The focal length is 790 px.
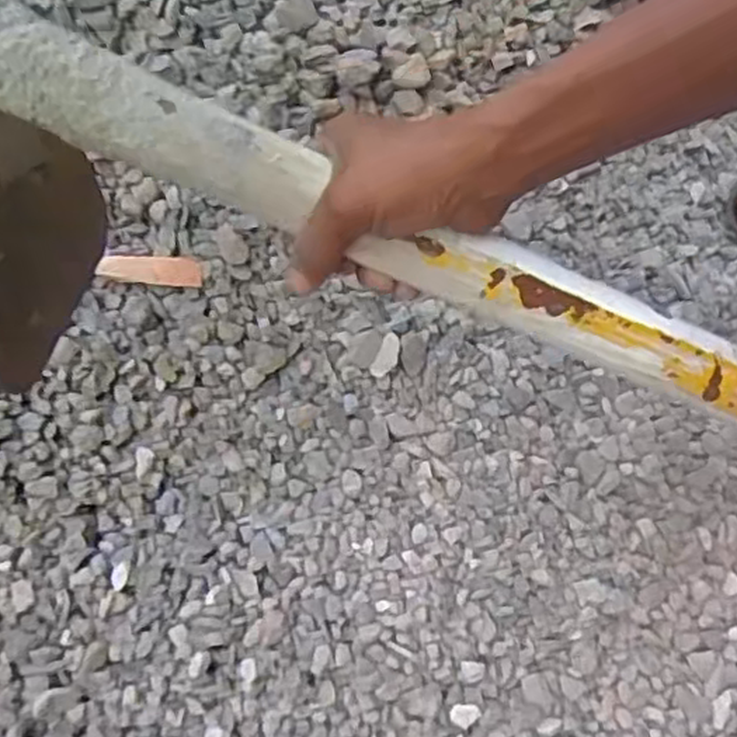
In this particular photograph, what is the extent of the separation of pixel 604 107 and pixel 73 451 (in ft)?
1.545

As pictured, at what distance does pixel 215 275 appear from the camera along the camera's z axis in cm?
65.8

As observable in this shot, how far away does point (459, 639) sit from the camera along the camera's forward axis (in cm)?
67.3

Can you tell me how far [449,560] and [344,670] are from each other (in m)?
0.121

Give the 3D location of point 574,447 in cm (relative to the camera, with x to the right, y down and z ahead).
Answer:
(19.6, 7.3, 73.9)

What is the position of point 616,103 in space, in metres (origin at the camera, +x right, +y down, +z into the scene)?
(0.106, -0.113, 0.323)

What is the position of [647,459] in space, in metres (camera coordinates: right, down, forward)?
(0.267, 0.086, 0.743)

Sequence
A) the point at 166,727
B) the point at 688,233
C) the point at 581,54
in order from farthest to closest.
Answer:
the point at 688,233, the point at 166,727, the point at 581,54

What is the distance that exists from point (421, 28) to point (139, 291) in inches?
12.78

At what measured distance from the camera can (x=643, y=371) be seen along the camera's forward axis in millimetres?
401

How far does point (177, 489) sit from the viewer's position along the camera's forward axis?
0.651m

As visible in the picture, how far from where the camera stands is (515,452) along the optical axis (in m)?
0.713

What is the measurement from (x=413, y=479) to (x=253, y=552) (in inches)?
5.74

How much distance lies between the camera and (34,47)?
1.133 ft

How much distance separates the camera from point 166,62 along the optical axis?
0.617 metres

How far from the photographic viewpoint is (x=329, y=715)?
2.132 ft

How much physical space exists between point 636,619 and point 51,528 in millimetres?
503

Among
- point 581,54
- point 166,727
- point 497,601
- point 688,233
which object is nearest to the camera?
point 581,54

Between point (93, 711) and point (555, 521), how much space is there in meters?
0.398

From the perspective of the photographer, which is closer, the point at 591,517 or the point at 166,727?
the point at 166,727

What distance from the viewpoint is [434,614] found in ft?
2.204

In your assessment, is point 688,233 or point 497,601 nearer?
point 497,601
